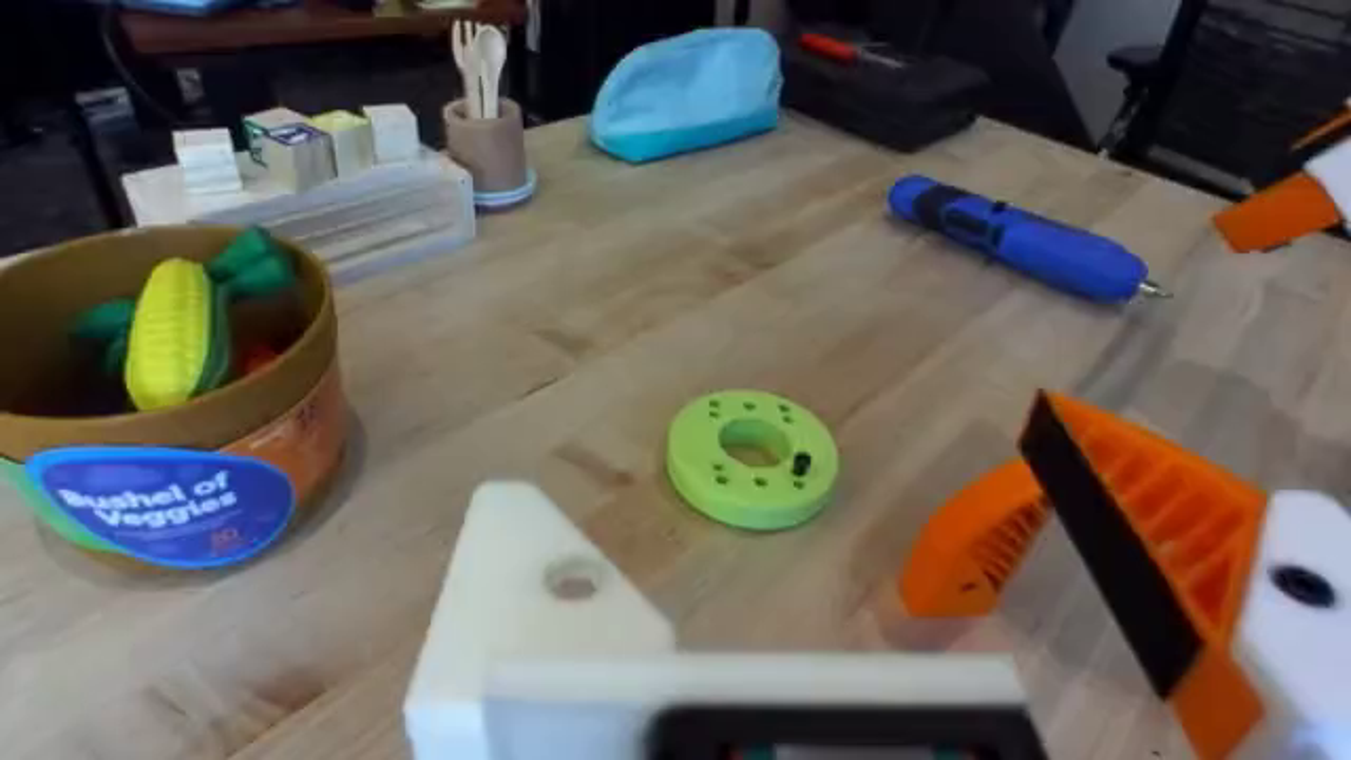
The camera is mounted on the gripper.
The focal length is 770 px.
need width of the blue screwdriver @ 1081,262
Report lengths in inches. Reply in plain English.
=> In reality, the blue screwdriver @ 1081,262 is 1.8 inches wide.
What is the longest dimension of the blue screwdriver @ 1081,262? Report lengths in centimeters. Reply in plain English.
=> In the real world, the longest dimension of the blue screwdriver @ 1081,262 is about 22.6 centimeters.
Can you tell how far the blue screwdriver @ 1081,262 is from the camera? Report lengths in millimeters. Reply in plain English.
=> Looking through the camera, the blue screwdriver @ 1081,262 is about 571 millimeters away.
